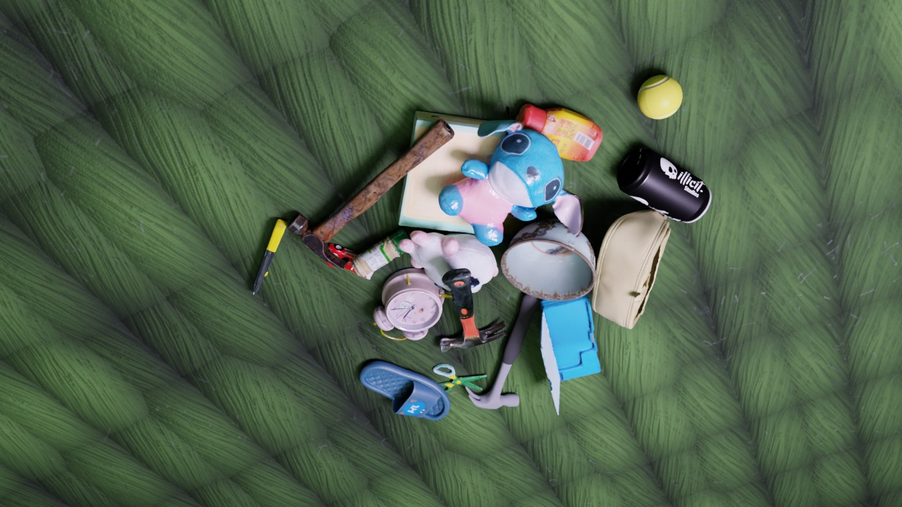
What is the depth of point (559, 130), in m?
0.99
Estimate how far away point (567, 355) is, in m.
1.19
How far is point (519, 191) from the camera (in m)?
0.95
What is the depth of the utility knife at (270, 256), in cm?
112.8
